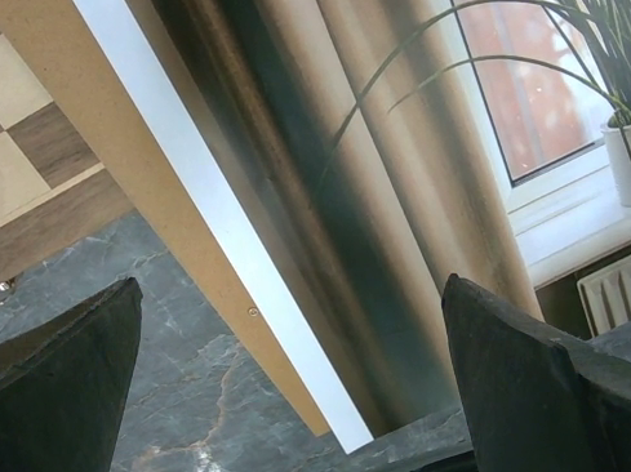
Input: Which side of the fingers is the pane @ (547, 114) on, and how far over? Tell me briefly.
Output: Around 4.4 in right.
Input: tcp to the pane @ (547, 114) along the approach axis, how far
Tell me briefly.
Output: It's 4.4 in.
